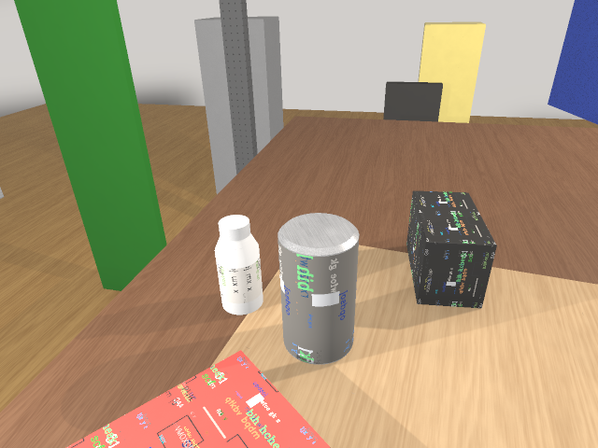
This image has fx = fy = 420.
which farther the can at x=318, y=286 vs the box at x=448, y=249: the box
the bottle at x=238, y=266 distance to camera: 40.1 cm
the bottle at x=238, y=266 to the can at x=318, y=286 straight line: 10.7 cm
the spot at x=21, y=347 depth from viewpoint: 158.3 cm
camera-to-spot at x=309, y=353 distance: 35.9 cm
